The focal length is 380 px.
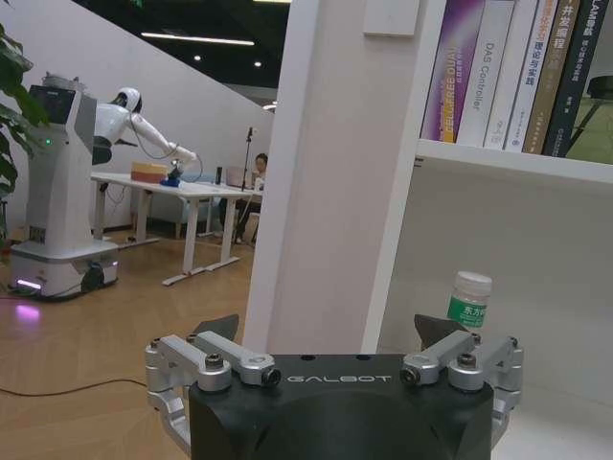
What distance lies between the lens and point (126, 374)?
5.631ft

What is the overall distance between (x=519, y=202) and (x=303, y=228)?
368mm

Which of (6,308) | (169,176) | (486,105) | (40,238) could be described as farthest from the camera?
(169,176)

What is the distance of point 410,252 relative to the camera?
655 millimetres

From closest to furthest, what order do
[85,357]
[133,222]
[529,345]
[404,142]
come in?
1. [404,142]
2. [529,345]
3. [85,357]
4. [133,222]

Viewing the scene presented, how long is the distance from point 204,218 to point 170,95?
161.0cm

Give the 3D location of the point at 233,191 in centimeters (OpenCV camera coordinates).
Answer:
(-75.3, -43.4, 383.0)

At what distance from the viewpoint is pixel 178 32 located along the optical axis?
6130 mm

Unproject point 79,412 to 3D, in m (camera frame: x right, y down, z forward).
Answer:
(-0.878, 0.688, 1.434)

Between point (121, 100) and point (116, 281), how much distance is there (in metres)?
1.331

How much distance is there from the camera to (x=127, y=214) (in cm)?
432.1

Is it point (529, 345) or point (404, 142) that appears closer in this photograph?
point (404, 142)

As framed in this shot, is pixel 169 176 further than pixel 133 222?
No

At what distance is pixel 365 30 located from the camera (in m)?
0.636

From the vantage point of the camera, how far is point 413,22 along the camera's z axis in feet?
2.004

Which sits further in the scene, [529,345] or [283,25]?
[283,25]

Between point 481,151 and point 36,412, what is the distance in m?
1.739

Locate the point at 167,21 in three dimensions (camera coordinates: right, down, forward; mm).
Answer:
(-2295, -3475, 6121)

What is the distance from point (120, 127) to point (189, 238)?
38.16 inches

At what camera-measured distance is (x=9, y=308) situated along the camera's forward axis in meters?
2.149

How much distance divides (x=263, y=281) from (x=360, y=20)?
0.499m

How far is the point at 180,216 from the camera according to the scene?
4307mm

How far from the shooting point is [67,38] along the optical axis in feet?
11.129
